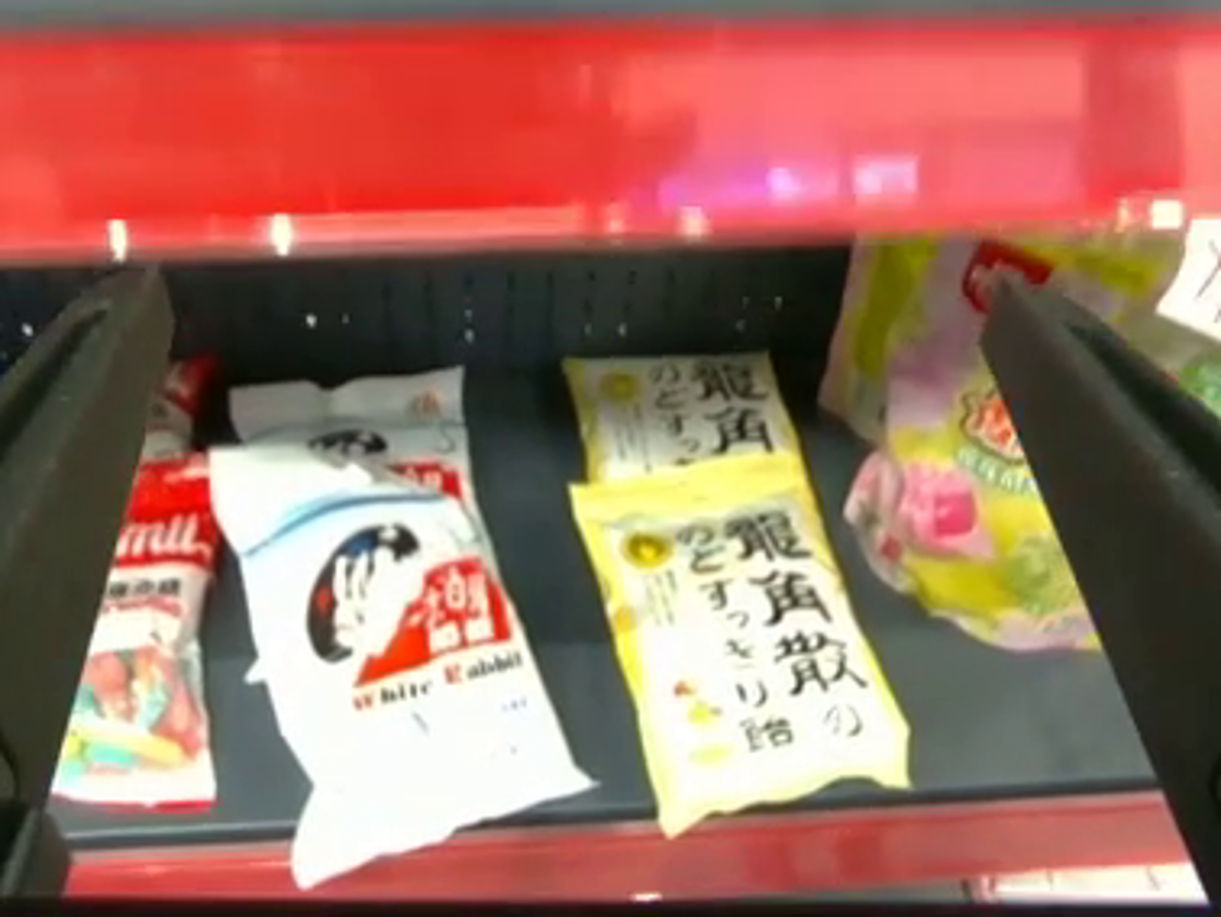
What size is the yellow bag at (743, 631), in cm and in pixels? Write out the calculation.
Real size ≈ 17.7 cm
Opposite edges: (697, 462), (789, 799)
Size in pixels = √((789 - 697)² + (799 - 462)²) = 349 px
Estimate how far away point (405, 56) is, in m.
0.185
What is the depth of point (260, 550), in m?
0.486
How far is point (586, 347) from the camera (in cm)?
64.1
